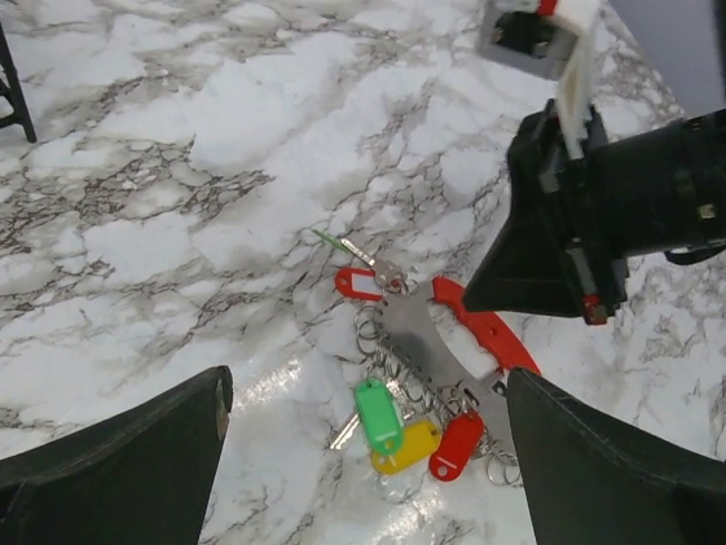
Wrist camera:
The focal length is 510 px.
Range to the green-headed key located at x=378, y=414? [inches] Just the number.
12.5
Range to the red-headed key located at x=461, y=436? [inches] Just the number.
13.0
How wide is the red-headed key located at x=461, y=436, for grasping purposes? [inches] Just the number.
0.9
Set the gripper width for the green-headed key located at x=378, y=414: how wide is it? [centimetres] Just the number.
2.4
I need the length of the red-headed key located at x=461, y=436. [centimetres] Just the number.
5.1
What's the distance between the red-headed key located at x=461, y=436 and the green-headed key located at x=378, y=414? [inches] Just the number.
2.3
